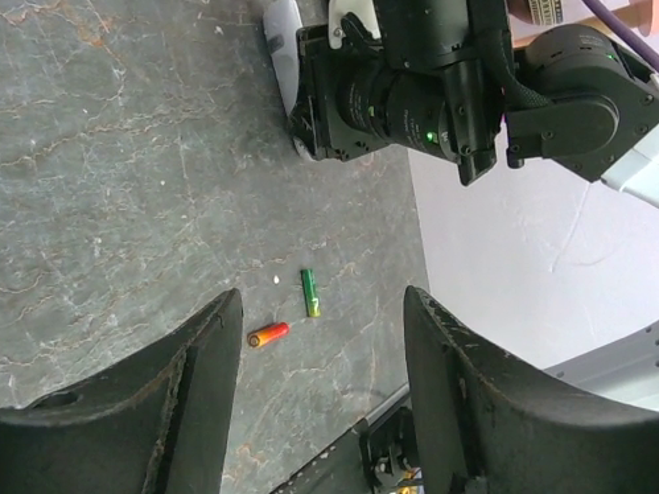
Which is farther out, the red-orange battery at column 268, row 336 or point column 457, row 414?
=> The red-orange battery at column 268, row 336
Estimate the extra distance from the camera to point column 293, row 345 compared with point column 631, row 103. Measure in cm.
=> 16.4 centimetres
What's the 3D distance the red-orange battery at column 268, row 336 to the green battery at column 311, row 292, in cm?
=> 8.3 centimetres
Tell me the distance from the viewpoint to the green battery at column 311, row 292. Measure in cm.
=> 45.9 centimetres
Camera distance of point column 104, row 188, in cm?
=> 27.9 centimetres
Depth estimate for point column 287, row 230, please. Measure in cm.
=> 45.3 centimetres
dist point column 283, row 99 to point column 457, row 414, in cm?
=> 42.1 centimetres
